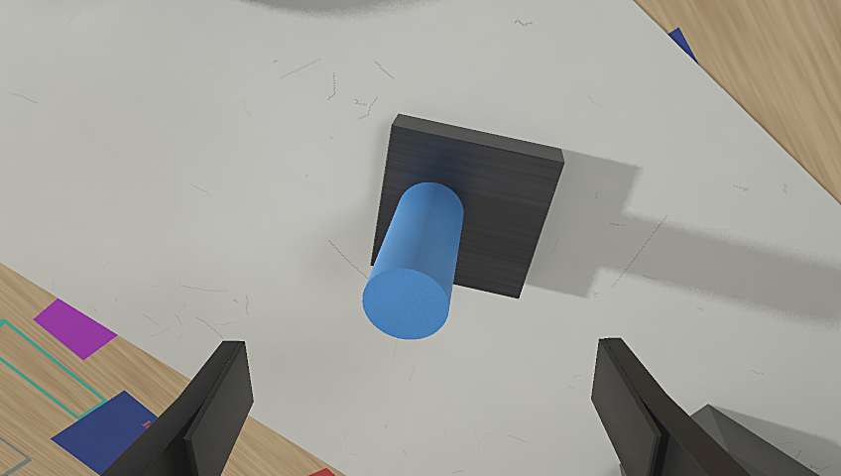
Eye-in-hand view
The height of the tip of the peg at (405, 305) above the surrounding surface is 2.5 inches.
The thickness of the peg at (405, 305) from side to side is 1.1 inches.
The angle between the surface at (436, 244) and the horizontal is 90 degrees.
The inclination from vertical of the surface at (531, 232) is 90 degrees.
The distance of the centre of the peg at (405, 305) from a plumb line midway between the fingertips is 0.4 inches.
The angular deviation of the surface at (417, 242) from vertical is 0 degrees.
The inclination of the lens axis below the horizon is 59 degrees.
